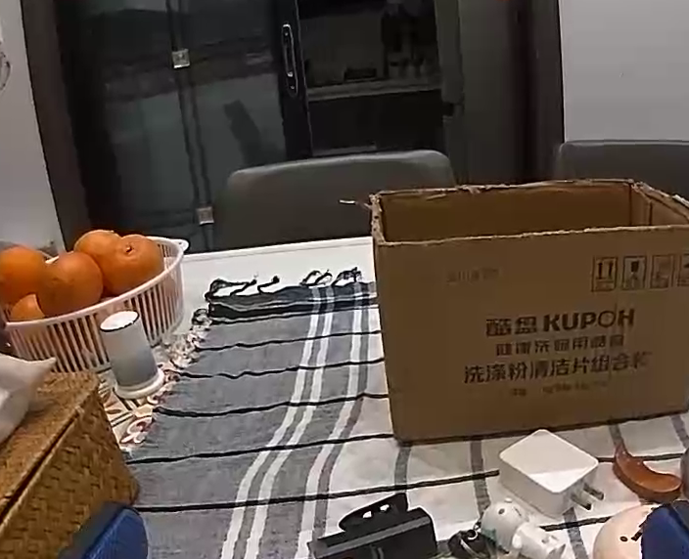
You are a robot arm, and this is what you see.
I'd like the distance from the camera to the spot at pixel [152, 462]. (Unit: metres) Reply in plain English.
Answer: Close to 0.438 metres.
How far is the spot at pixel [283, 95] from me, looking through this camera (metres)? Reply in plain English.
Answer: Roughly 1.734 metres.
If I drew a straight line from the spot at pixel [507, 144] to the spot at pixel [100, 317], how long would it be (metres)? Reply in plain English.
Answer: Looks like 1.573 metres.
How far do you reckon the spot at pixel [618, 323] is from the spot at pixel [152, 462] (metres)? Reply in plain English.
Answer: Close to 0.359 metres.
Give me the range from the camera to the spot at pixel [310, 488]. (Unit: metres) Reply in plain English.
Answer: Close to 0.393 metres.
